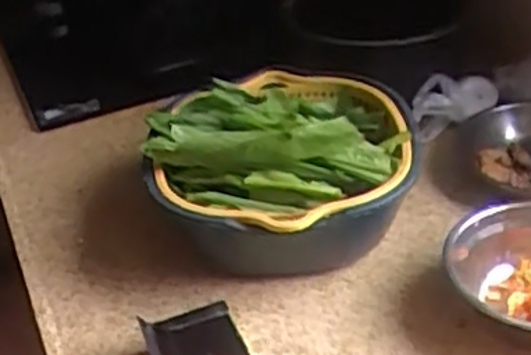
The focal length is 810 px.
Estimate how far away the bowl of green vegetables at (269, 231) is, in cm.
72.6
